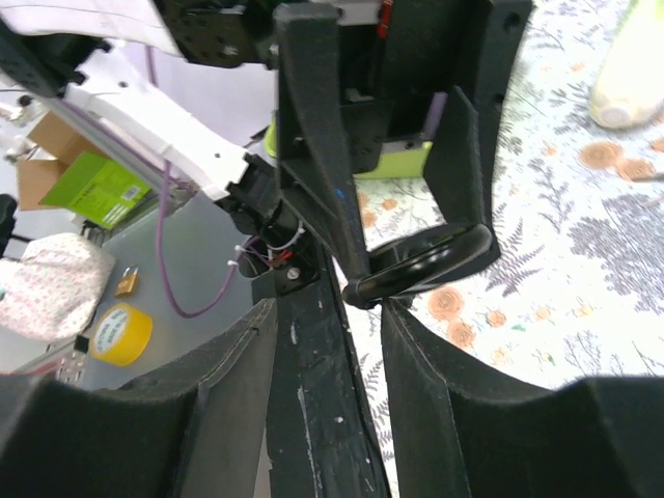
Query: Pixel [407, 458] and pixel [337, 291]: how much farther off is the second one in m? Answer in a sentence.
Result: Taking pixel [407, 458] as the reference, pixel [337, 291] is farther away by 0.432m.
